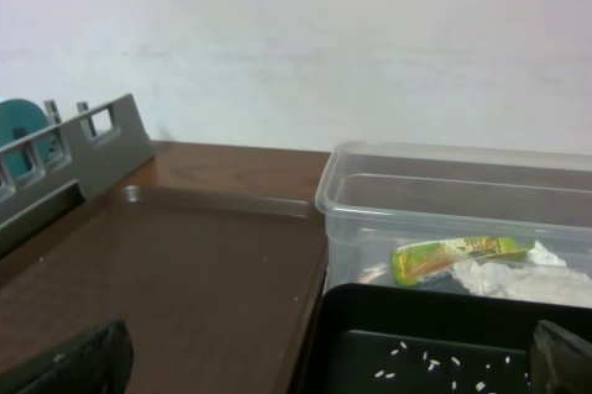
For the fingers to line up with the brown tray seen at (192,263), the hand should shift 131 millimeters left.
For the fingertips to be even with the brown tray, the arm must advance 261 millimeters.
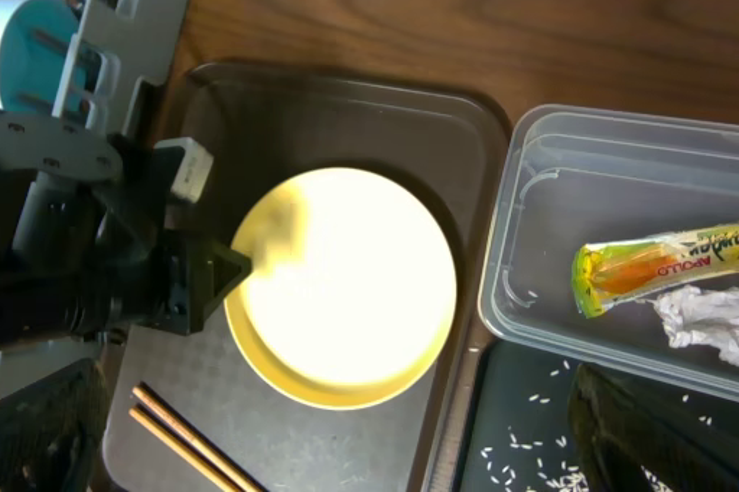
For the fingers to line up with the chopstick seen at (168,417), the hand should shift 146 millimeters left.
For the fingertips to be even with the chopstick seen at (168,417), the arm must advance 233 millimeters.
